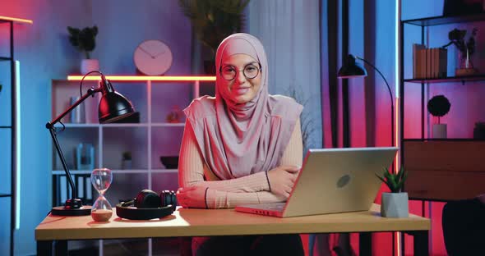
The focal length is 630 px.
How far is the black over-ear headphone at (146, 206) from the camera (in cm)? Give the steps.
Edge pixels: (115, 205), (177, 205)
Real span across the view ≈ 19.1 cm
Span in the image = 177 - 115 = 62 px
Distance = focal length * real span / span in the image = 630 * 19.1 / 62 = 194.1 cm
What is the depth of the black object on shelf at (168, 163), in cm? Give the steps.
Edge pixels: (160, 160), (178, 160)
Real span across the view ≈ 15.3 cm
Span in the image = 178 - 160 = 18 px
Distance = focal length * real span / span in the image = 630 * 15.3 / 18 = 535.5 cm
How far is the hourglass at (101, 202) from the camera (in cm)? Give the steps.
Edge pixels: (101, 168), (102, 222)
Real span across the view ≈ 16.5 cm
Span in the image = sqrt((102 - 101)^2 + (222 - 168)^2) = 54 px
Distance = focal length * real span / span in the image = 630 * 16.5 / 54 = 192.5 cm
